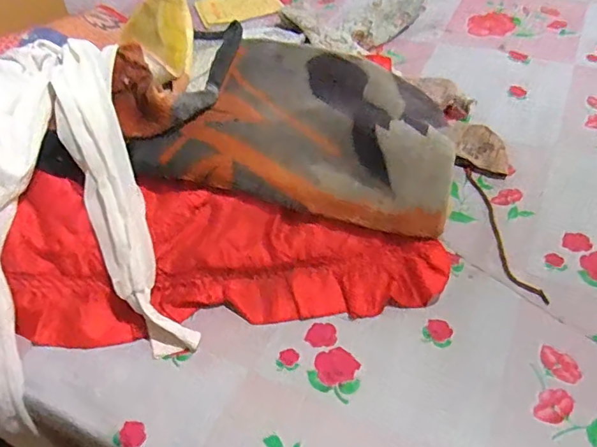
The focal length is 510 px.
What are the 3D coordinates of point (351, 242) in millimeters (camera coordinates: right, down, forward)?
(67, 24, 648)

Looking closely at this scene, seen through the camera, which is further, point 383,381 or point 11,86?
point 11,86

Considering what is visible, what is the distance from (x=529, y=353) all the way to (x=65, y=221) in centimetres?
54.1

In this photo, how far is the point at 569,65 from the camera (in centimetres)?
90.1

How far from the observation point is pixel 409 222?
0.626 metres

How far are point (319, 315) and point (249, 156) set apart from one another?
20.7 cm

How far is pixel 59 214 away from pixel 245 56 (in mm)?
331

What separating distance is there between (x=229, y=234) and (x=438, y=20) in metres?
0.719

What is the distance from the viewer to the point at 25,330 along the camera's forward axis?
590 millimetres

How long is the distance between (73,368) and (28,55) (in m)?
0.415

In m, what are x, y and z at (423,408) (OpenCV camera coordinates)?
(0.129, 0.191, 0.529)

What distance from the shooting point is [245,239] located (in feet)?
2.064

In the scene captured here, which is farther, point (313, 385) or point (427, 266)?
point (427, 266)

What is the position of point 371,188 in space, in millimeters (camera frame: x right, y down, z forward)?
(89, -43, 623)

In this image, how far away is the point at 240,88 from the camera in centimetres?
66.4

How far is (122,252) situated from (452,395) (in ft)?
1.289

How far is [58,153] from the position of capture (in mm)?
597

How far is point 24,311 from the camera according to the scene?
23.22 inches

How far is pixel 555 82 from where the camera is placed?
2.871 ft

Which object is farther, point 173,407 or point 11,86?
point 11,86

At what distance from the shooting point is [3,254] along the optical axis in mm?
579
